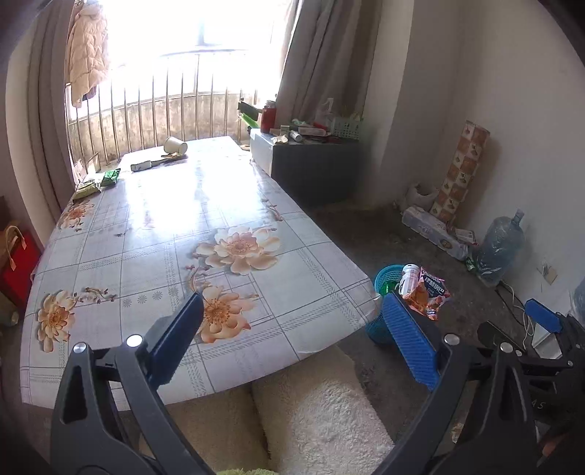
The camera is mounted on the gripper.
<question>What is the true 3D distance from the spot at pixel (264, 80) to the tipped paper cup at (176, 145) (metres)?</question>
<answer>Around 1.693 m.</answer>
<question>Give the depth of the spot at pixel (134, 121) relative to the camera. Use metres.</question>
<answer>Around 1.609 m.</answer>
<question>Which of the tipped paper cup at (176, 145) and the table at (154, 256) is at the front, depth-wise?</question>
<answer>The table.</answer>
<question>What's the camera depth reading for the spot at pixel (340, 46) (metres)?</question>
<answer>Around 1.006 m.</answer>
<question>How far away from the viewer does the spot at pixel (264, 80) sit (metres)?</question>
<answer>Around 1.920 m.</answer>
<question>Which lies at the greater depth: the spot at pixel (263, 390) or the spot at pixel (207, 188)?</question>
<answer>The spot at pixel (207, 188).</answer>
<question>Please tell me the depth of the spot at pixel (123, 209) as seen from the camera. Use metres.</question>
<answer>Around 0.401 m.</answer>
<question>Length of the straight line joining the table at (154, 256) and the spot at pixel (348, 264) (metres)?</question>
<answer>Around 0.320 m.</answer>
